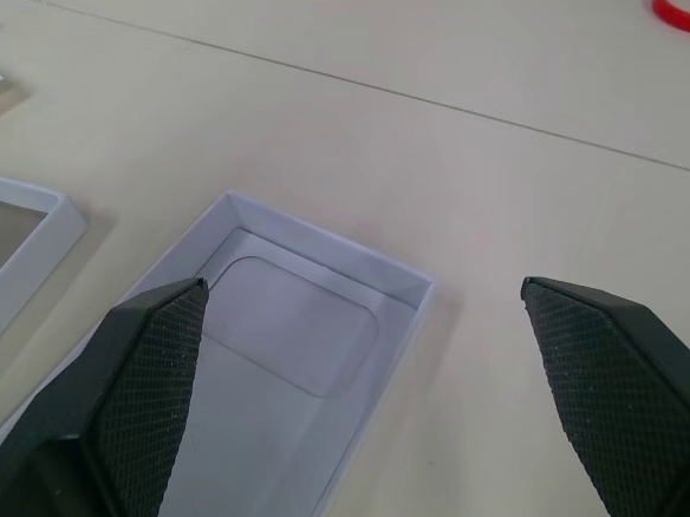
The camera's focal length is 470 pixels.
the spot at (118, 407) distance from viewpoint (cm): 6.0
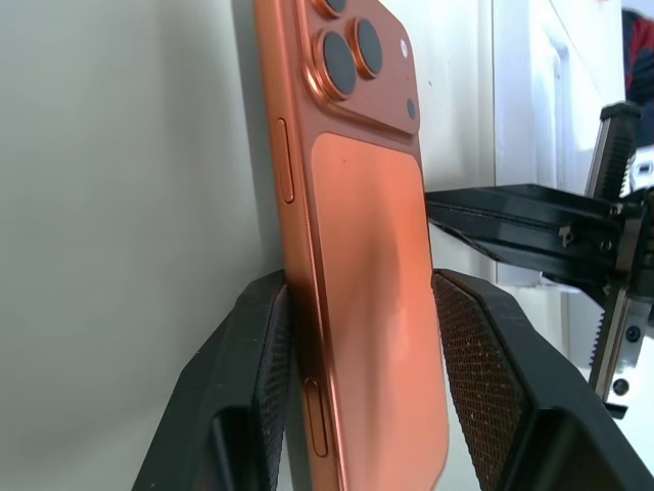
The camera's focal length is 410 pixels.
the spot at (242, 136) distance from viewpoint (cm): 9.2
